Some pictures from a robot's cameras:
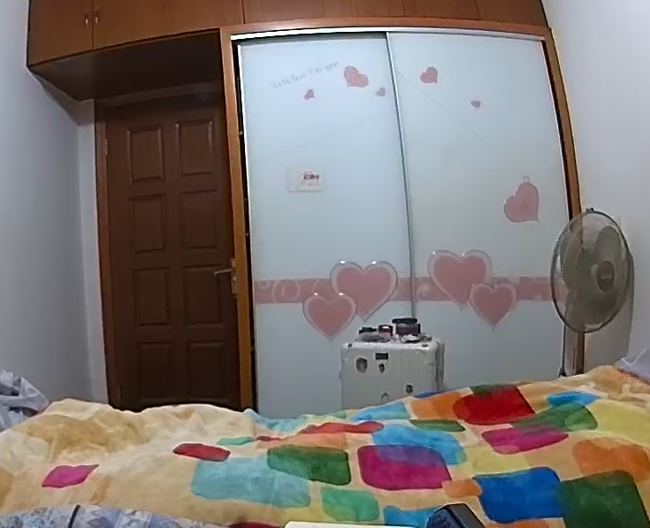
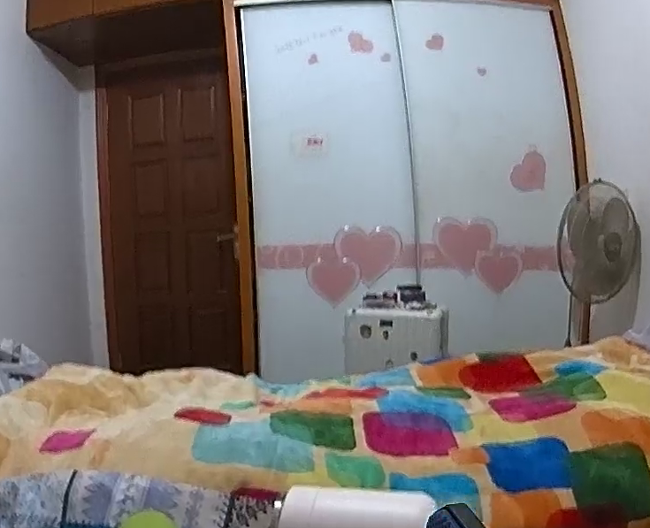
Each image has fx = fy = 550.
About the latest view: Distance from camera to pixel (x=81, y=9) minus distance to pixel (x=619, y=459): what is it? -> roughly 1.52 meters
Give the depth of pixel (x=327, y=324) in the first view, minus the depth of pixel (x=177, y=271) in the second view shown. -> -0.60 meters
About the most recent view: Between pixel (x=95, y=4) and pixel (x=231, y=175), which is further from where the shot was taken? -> pixel (x=231, y=175)
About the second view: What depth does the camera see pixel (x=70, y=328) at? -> roughly 2.69 meters
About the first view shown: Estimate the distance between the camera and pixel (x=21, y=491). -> roughly 0.74 meters
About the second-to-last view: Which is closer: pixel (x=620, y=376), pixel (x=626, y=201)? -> pixel (x=620, y=376)
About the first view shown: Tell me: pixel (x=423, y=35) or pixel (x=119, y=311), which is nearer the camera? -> pixel (x=423, y=35)
